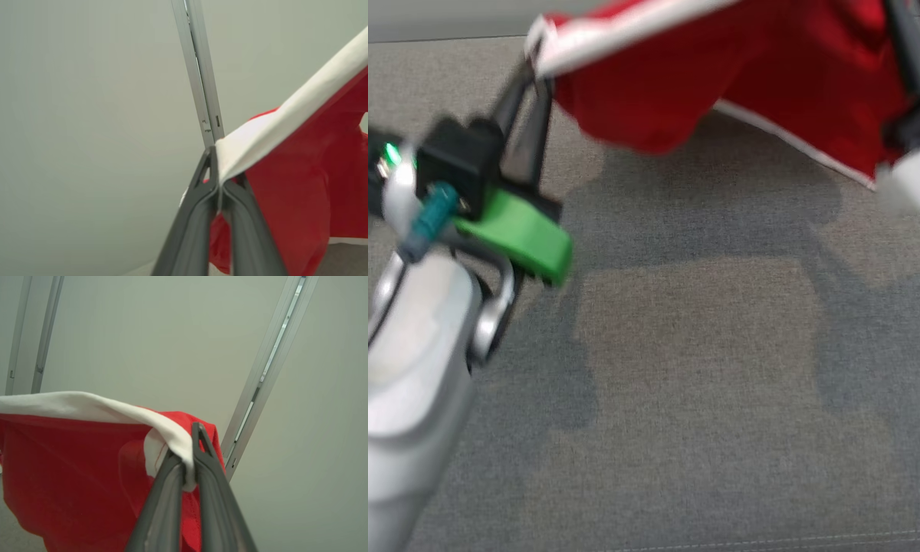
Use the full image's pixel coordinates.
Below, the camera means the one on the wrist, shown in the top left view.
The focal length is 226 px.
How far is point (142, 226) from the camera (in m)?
0.634
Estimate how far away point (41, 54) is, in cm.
45.4
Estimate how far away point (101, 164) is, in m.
0.553
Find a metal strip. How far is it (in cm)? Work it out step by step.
Location: (202, 62)
Edge pixels: (186, 66), (211, 61)
Span in pixels = sqrt((211 - 186)^2 + (66 - 61)^2) = 25 px
True span ≈ 7.0 cm
Distance from the camera = focal length * true span / span in pixels = 226 * 7.0 / 25 = 63.3 cm
